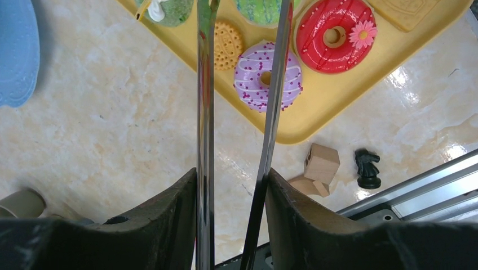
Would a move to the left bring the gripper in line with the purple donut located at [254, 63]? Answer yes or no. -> No
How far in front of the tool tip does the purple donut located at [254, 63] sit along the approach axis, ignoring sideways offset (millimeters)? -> 117 millimeters
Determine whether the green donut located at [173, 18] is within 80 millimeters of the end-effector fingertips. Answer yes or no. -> No
